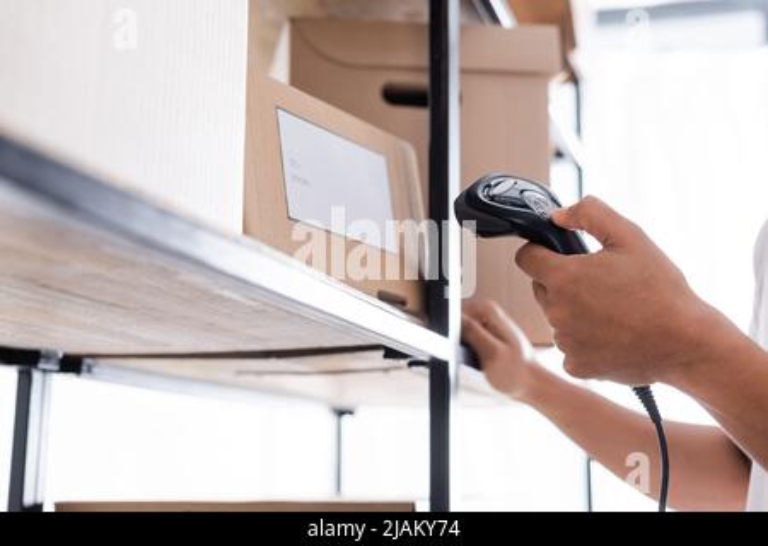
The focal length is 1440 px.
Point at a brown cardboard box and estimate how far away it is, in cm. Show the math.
Pixel: (236, 505)
Edges: (55, 509), (413, 505)
Apparent size = sqrt((413 - 55)**2 + (509 - 505)**2) = 358 px
Physical size ~ 33.1 cm
Depth = focal length * physical size / apparent size = 1440 * 33.1 / 358 = 133.1 cm
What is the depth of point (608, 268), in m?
1.185
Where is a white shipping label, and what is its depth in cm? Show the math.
Pixel: (337, 183)
Edges: (277, 111), (396, 249)
Apparent size = sqrt((396 - 277)**2 + (249 - 111)**2) = 182 px
Physical size ~ 15.8 cm
Depth = focal length * physical size / apparent size = 1440 * 15.8 / 182 = 125.0 cm
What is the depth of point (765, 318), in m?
1.436
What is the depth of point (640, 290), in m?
1.176
